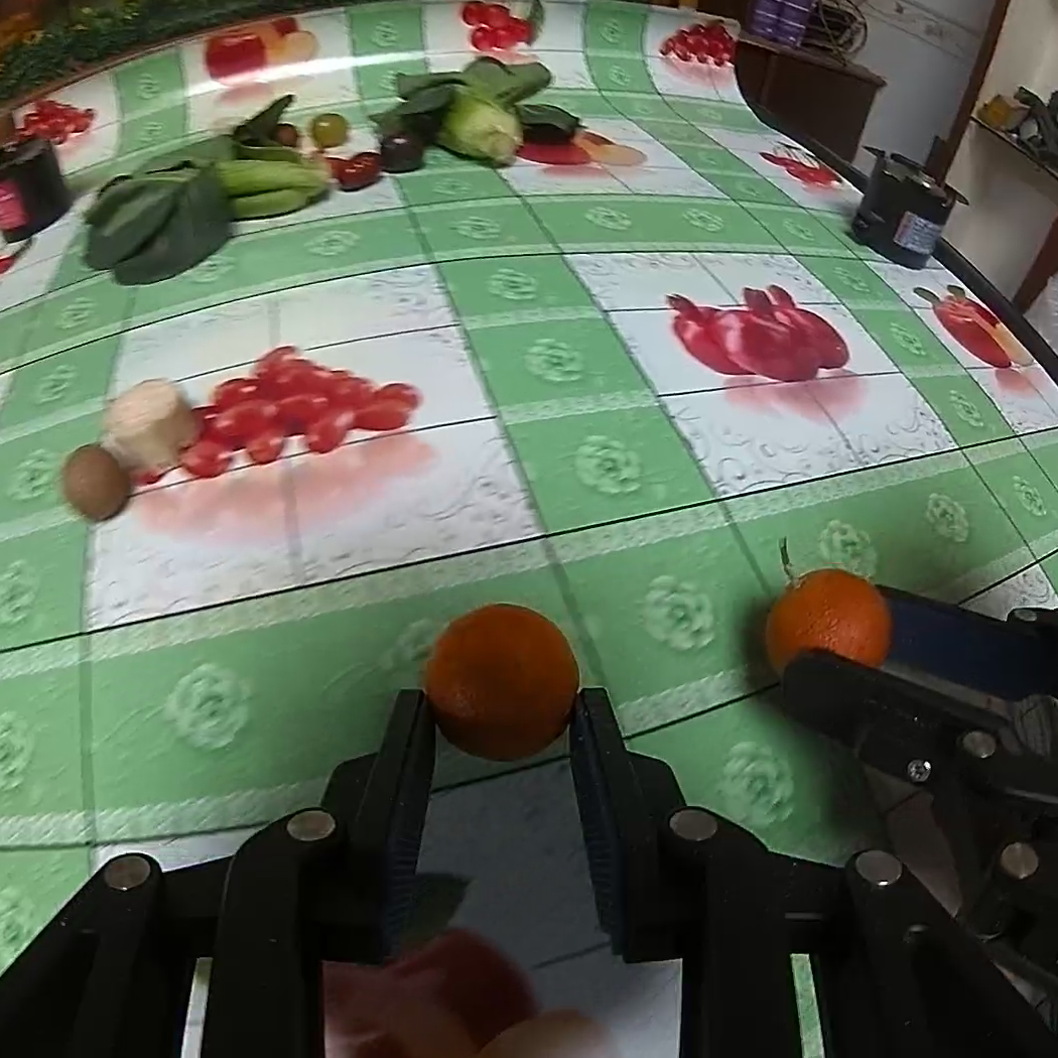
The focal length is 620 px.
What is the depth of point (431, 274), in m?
0.241
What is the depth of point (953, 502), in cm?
19.6
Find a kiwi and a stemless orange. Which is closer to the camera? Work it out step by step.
Kiwi: at (95, 481), depth ≈ 15.7 cm
Stemless orange: at (501, 680), depth ≈ 11.1 cm
Depths: 11.1 < 15.7
Closer: stemless orange
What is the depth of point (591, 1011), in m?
0.107
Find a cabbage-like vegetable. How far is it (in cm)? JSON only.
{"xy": [485, 124], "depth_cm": 28.9}
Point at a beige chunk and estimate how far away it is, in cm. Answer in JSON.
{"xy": [150, 420], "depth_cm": 16.6}
